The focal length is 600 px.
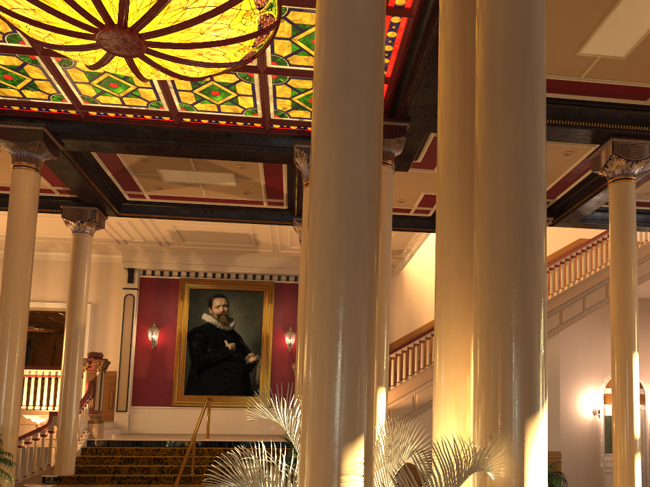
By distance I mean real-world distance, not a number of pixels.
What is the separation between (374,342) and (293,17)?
16.2 feet

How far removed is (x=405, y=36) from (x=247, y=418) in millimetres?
11403

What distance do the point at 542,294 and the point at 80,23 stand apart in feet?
16.9

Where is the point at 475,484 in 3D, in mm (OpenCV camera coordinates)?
(715, 1116, 2602)

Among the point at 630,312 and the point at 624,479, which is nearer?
the point at 624,479

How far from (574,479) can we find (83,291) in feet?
45.1

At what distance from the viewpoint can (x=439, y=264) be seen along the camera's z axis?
3.71m

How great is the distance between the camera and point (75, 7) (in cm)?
588

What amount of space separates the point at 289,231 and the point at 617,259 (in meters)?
7.87

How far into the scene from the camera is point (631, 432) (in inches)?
285

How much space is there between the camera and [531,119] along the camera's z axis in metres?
2.96

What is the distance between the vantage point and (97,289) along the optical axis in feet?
54.4

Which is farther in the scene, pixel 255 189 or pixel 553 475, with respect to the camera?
pixel 255 189

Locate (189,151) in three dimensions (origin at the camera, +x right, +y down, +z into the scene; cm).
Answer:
(-199, -130, 929)

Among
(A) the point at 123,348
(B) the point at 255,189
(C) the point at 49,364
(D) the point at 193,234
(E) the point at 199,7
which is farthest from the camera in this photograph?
(C) the point at 49,364

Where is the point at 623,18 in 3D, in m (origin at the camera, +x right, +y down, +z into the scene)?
(3.06, -2.30, 6.49)

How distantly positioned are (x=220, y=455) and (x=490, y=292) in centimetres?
992

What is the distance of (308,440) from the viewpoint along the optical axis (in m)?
2.54

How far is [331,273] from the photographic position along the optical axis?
270cm

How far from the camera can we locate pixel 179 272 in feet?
54.5

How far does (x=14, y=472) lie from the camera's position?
25.2 feet

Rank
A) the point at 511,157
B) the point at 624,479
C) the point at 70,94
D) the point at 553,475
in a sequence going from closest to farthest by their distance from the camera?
the point at 511,157 < the point at 624,479 < the point at 70,94 < the point at 553,475
